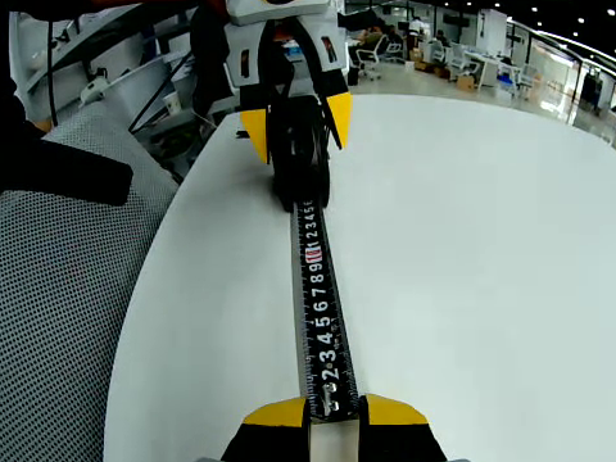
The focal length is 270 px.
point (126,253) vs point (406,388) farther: point (126,253)
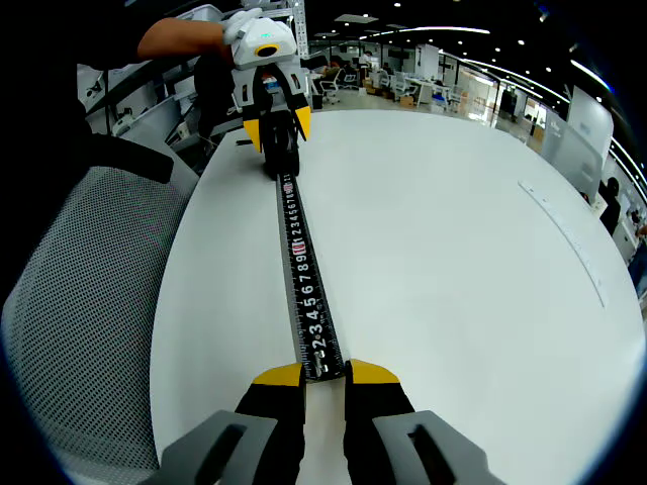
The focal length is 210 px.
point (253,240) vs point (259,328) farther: point (253,240)
